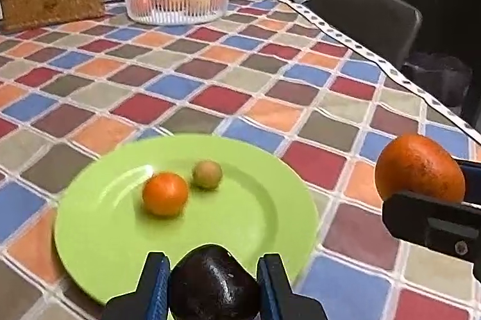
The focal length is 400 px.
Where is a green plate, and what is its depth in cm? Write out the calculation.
Location: (261, 210)
Opposite edges: (54, 228), (311, 198)
Apparent size = √((311 - 54)² + (228 - 198)²) = 259 px
Actual size ≈ 21.9 cm
Depth = focal length × actual size / apparent size = 400 × 21.9 / 259 = 33.8 cm
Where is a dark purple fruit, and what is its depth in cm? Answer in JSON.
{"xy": [211, 294], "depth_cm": 10.5}
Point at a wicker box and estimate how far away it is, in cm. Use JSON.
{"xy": [58, 0], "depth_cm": 80.6}
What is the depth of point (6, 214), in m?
0.34
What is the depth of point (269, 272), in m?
0.11
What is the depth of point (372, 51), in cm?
68.3
